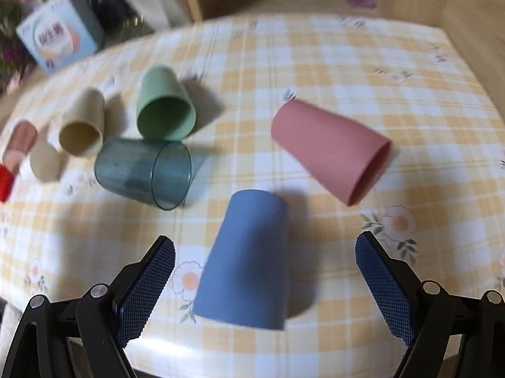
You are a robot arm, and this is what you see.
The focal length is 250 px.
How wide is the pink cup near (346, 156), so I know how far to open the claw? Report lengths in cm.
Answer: 5.9 cm.
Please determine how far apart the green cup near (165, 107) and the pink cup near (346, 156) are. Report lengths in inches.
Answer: 9.8 in.
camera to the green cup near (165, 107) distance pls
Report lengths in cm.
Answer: 31.5 cm.
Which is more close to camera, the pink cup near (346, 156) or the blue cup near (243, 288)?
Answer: The blue cup.
